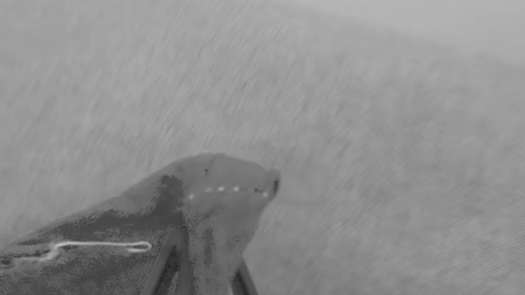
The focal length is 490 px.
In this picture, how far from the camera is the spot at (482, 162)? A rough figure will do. ~18 centimetres
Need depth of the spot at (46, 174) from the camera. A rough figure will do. ~15 centimetres
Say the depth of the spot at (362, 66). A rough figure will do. ~19 centimetres
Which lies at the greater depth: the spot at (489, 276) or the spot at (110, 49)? the spot at (110, 49)
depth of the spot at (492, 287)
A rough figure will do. ~16 centimetres
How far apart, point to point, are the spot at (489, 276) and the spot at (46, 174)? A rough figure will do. ~15 centimetres
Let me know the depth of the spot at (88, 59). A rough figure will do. ~18 centimetres
